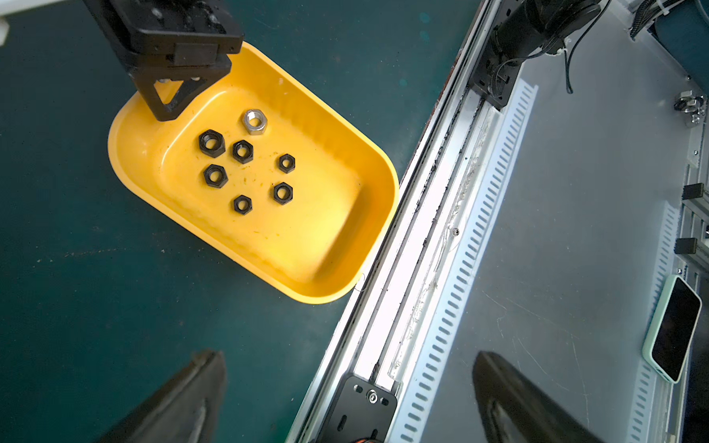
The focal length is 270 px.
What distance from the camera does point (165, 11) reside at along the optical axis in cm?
13.9

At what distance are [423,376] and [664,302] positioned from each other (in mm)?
454

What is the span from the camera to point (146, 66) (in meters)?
0.153

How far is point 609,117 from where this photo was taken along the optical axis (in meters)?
0.482

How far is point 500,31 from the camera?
0.400 meters

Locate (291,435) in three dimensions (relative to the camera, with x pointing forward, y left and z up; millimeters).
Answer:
(281, 66, -208)

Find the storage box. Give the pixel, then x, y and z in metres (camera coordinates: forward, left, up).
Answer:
(314, 236), at (0.307, 0.046, -0.016)

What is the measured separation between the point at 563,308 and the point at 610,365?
0.118 meters

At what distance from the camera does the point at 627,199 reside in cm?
47.2

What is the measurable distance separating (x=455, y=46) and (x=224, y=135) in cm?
35.4

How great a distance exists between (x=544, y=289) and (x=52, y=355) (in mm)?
565

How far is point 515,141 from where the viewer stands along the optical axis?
0.411 metres

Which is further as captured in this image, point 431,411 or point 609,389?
point 609,389

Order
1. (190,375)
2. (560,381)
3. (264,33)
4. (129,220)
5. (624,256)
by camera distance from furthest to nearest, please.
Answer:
(624,256) → (560,381) → (264,33) → (129,220) → (190,375)

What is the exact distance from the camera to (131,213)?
258mm

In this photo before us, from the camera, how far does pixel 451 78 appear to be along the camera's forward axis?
0.392 metres

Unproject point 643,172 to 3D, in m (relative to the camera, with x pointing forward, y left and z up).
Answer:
(0.494, -0.527, 0.084)

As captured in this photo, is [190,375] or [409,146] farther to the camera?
[409,146]
